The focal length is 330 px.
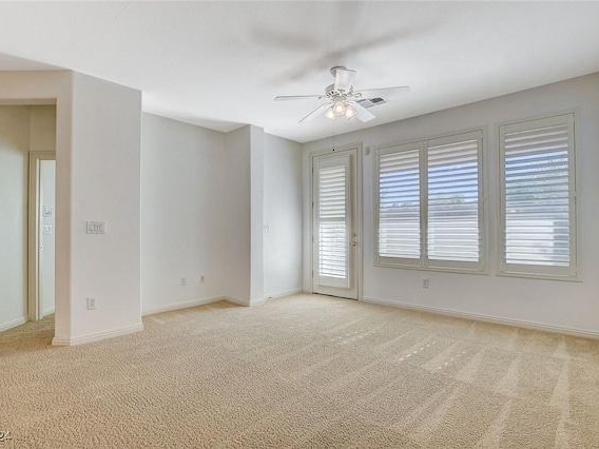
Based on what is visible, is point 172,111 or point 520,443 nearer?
point 520,443

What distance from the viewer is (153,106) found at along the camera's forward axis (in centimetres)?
417

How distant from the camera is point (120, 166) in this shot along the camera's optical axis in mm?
3503

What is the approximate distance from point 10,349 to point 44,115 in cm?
279

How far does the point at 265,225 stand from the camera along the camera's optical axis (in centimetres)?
541

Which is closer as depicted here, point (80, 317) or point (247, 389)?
point (247, 389)

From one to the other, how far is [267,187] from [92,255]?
2869 millimetres

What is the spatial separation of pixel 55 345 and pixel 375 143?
15.7ft

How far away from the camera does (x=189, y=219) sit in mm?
4822

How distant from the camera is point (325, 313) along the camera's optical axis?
4.50 m

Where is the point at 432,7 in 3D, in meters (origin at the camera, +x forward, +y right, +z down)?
(2.33, 0.94, -1.53)

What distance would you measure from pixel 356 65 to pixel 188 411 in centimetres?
319

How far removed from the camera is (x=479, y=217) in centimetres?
416

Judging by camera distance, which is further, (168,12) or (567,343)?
(567,343)

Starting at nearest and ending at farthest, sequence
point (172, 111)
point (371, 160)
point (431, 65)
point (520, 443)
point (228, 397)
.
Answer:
point (520, 443) → point (228, 397) → point (431, 65) → point (172, 111) → point (371, 160)

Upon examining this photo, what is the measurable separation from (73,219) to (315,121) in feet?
11.0

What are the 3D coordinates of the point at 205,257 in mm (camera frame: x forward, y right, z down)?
(5032, -1476, 518)

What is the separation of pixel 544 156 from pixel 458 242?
134cm

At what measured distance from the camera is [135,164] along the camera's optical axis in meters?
3.61

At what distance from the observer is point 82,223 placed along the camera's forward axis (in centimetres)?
323

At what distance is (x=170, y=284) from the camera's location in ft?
15.1

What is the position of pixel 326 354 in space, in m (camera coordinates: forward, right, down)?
(3.02, 0.24, 1.20)

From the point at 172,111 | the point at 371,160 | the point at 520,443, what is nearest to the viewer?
the point at 520,443
